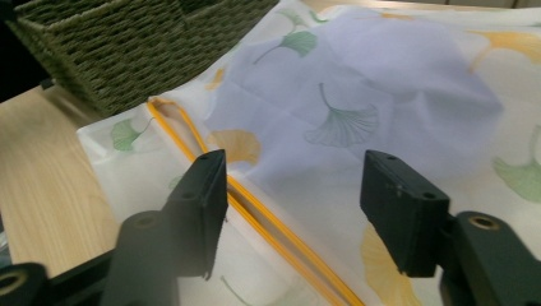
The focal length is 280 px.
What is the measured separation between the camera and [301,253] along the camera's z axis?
0.577 feet

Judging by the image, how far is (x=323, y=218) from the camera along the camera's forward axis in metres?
0.189

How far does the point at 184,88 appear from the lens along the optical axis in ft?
1.153

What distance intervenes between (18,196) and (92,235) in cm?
12.6

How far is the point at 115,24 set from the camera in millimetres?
308

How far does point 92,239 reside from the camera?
0.744 feet

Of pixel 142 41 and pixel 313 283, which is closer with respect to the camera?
pixel 313 283

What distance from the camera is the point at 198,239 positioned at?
7.5 centimetres

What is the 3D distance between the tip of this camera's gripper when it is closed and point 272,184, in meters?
0.098

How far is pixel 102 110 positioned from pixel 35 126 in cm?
14.3

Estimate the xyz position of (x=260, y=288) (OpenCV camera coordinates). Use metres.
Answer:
(-0.006, 0.083, 0.168)

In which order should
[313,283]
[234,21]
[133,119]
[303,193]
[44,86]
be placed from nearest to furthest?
1. [313,283]
2. [303,193]
3. [133,119]
4. [234,21]
5. [44,86]

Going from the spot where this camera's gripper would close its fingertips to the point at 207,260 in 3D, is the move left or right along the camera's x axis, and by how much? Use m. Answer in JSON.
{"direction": "left", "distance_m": 0.026}

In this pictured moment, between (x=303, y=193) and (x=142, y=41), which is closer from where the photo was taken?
(x=303, y=193)

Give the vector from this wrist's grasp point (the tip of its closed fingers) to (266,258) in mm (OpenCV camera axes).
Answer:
(-11, 63, 69)

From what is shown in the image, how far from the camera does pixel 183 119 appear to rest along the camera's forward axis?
0.304 metres

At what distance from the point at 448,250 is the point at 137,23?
36.9 cm

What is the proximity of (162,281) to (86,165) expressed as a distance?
0.308m

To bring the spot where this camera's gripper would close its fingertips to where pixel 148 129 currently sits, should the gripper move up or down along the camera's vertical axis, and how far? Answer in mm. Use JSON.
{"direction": "up", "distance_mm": 33}

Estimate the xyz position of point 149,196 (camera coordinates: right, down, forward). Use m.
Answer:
(-0.107, 0.039, 0.246)

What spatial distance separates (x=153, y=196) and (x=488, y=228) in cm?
23.9

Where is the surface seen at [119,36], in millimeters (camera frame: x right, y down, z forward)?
(-172, -133, 315)

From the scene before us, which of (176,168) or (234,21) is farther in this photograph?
(234,21)

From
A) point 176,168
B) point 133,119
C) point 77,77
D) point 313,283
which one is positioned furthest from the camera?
point 133,119

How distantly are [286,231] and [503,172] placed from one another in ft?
0.504

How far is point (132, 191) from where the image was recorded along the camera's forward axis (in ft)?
0.833

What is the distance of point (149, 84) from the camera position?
36.0 centimetres
